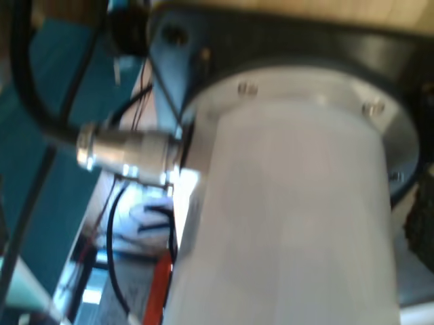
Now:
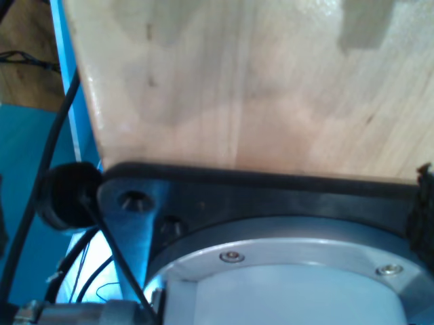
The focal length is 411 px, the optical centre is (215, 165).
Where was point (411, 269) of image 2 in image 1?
[392, 105]
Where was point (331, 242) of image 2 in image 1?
[325, 74]
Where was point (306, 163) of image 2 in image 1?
[313, 6]
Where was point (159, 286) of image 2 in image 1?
[189, 113]
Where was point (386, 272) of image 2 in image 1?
[371, 109]
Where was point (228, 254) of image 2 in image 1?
[245, 85]
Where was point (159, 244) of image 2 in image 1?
[192, 78]
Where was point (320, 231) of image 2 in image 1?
[317, 63]
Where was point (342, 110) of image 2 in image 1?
out of view
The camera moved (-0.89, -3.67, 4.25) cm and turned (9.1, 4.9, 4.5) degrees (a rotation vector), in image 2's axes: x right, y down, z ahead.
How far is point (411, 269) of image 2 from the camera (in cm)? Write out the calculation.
In image 1: (392, 105)
Lens distortion: small
Corrected for the turn = (392, 105) rotated by (-9.1, -4.9, -4.5) degrees = (347, 160)
Parallax in y = 160 - 269 = -109 px
Pixels from centre = 160 - 165 = -5 px
Depth = (focal length × move down - pixels from centre × move ahead) / parallax = (411 × (-3.67) - (-5) × 4.25) / (-109) = (-1508.37 - (-21.25)) / (-109) = -1487.12 / (-109) = 13.6 cm
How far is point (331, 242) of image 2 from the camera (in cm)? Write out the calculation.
In image 1: (325, 74)
Lens distortion: small
Corrected for the turn = (325, 74) rotated by (-9.1, -4.9, -4.5) degrees = (281, 135)
Parallax in y = 135 - 242 = -107 px
Pixels from centre = 135 - 165 = -30 px
Depth = (focal length × move down - pixels from centre × move ahead) / parallax = (411 × (-3.67) - (-30) × 4.25) / (-107) = (-1508.37 - (-127.5)) / (-107) = -1380.87 / (-107) = 12.9 cm
